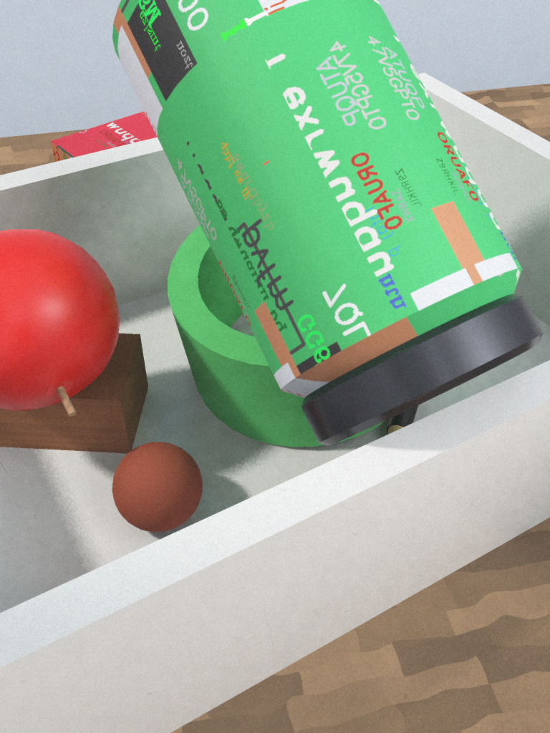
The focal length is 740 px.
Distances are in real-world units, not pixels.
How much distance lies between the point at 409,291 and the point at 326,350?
0.025m

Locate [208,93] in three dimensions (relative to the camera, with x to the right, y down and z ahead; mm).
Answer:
(-17, -70, 188)

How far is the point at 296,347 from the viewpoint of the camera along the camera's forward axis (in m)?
0.188

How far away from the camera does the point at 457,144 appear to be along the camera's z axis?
35.3 centimetres

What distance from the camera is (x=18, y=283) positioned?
219 mm

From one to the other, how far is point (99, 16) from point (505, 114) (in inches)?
14.73

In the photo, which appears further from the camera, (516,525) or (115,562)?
(516,525)

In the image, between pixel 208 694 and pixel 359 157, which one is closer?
pixel 359 157

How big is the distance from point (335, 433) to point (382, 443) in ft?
0.042

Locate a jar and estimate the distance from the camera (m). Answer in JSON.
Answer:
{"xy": [329, 200], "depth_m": 0.178}

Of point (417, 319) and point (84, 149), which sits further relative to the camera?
point (84, 149)

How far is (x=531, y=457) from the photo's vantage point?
22.4 cm

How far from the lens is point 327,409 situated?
0.627 feet

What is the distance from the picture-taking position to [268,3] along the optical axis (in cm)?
18.3

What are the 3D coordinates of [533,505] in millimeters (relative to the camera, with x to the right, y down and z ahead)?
(88, 47, 251)

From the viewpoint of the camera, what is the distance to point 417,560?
0.228 m

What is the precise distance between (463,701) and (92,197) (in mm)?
233

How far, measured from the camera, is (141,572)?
165 millimetres
